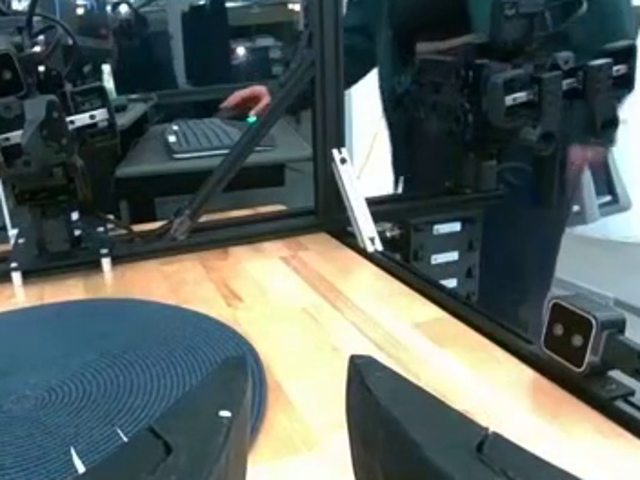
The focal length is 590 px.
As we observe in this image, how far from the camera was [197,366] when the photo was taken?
1.558 feet

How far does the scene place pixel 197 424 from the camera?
0.073 meters

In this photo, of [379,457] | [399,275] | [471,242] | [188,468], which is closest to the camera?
[188,468]

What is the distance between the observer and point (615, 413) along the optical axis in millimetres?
408

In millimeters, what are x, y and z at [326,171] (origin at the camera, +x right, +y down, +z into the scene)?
(6, -90, 804)

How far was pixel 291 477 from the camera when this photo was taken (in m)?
0.352

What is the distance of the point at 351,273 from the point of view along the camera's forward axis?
2.236 ft

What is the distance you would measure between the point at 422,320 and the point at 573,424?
0.587ft

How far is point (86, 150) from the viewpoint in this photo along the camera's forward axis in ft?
1.843

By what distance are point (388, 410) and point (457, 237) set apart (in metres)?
0.834

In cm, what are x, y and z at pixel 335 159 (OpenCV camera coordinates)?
(1.8, -10.6, 79.3)

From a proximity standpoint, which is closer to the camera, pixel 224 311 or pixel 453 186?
pixel 224 311

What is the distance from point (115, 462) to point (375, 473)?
0.045 metres

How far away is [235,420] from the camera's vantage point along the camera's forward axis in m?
0.076

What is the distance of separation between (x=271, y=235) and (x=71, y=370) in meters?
0.388

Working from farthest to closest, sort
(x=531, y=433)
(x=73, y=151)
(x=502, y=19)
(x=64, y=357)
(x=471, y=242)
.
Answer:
(x=471, y=242) > (x=502, y=19) > (x=73, y=151) > (x=64, y=357) > (x=531, y=433)

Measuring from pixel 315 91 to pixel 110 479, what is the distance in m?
0.741

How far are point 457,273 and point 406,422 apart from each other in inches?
33.67

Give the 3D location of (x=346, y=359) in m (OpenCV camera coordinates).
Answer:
(0.021, 0.100, 0.494)

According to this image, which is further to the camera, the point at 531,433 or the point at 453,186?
the point at 453,186

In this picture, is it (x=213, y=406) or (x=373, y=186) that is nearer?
(x=213, y=406)

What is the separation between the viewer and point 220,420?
74 mm

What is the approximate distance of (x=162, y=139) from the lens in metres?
1.205
